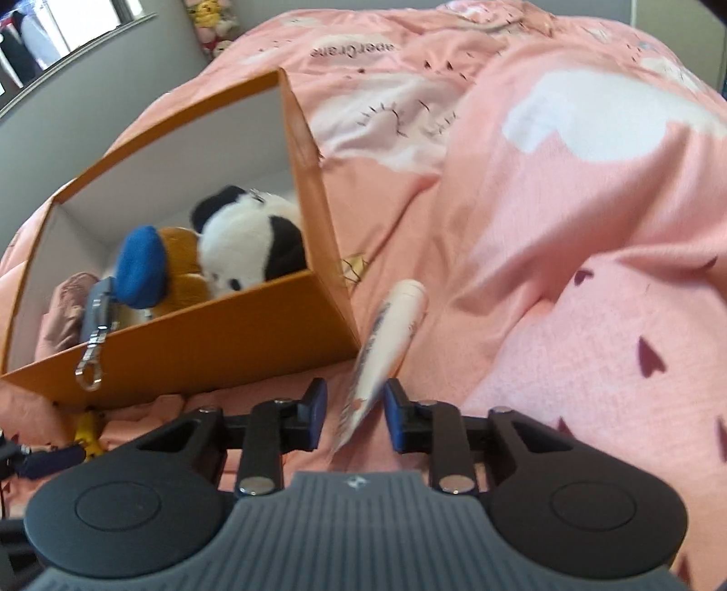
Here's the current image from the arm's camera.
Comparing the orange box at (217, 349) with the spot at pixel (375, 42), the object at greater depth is the spot at pixel (375, 42).
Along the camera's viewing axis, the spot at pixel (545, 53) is 0.278 m out.
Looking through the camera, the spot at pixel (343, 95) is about 0.342 m away.
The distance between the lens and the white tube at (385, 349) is 0.169 m.
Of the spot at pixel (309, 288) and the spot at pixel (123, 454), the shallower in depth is the spot at pixel (123, 454).
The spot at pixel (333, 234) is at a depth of 0.265 m.
